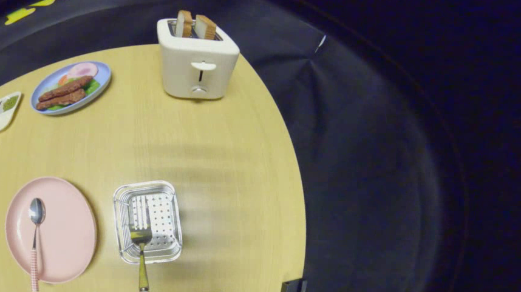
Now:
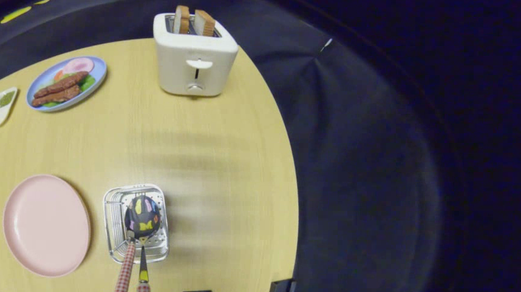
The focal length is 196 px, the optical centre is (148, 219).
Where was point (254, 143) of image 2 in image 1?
[258, 144]
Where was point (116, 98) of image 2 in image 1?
[121, 102]
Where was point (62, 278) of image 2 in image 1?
[66, 284]
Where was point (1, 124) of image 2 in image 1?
[5, 128]
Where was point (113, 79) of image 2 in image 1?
[118, 83]
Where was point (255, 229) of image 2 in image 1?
[264, 230]
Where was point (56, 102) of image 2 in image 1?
[61, 105]
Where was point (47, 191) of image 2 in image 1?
[52, 194]
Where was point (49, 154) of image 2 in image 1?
[54, 157]
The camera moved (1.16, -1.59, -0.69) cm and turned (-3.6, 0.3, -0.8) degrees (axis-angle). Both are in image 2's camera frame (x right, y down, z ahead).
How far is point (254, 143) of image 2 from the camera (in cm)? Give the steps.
Match in image 1: (258, 144)
Lens distortion: too large to triangulate
Depth by eye ≈ 30.6 cm
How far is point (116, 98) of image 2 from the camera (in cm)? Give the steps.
Match in image 1: (121, 102)
Lens distortion: too large to triangulate
Depth by eye ≈ 31.9 cm
